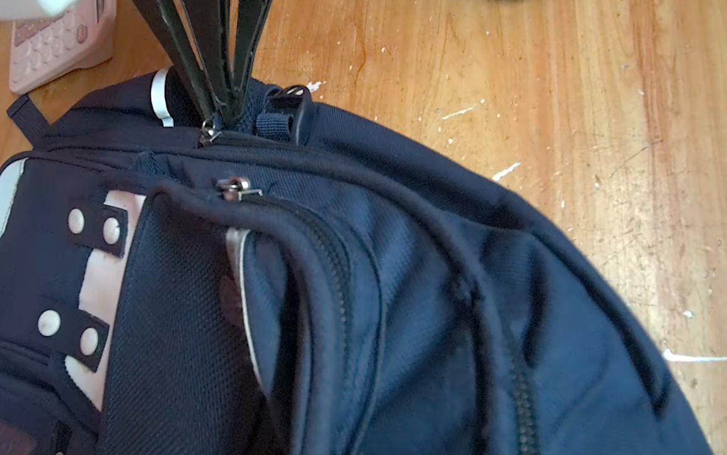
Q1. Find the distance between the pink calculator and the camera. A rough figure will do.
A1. 347 millimetres

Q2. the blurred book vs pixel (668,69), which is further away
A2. not found

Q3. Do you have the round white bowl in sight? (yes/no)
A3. no

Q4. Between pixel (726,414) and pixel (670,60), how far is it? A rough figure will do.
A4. 198 millimetres

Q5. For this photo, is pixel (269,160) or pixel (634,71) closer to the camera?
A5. pixel (269,160)

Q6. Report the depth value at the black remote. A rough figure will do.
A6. black remote not found

